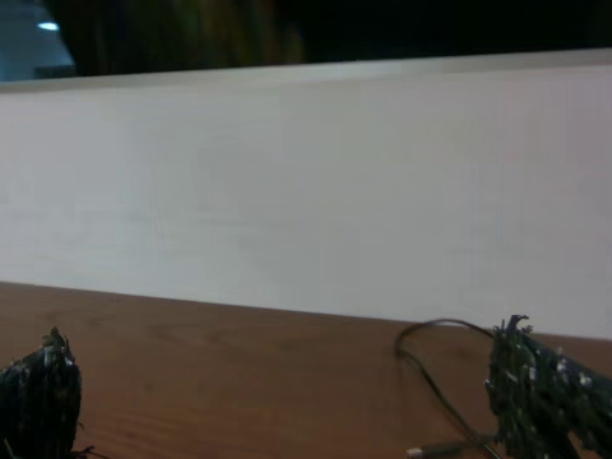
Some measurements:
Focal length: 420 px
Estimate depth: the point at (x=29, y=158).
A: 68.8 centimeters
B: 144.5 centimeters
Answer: A: 68.8 centimeters
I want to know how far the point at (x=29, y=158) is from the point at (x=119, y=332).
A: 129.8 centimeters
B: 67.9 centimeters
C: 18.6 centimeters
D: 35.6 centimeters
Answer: D: 35.6 centimeters
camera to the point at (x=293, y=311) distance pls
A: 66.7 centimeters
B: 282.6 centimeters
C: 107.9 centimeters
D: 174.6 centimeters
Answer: A: 66.7 centimeters
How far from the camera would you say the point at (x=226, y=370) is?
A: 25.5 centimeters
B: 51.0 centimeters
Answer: B: 51.0 centimeters
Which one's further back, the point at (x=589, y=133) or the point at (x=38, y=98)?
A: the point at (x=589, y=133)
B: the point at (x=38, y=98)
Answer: B: the point at (x=38, y=98)
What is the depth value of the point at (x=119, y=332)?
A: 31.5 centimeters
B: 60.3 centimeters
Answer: B: 60.3 centimeters
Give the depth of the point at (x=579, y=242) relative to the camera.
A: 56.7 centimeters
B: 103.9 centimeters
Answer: A: 56.7 centimeters
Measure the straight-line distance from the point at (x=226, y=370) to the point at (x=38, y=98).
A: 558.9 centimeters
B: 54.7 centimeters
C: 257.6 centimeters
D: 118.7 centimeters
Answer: B: 54.7 centimeters
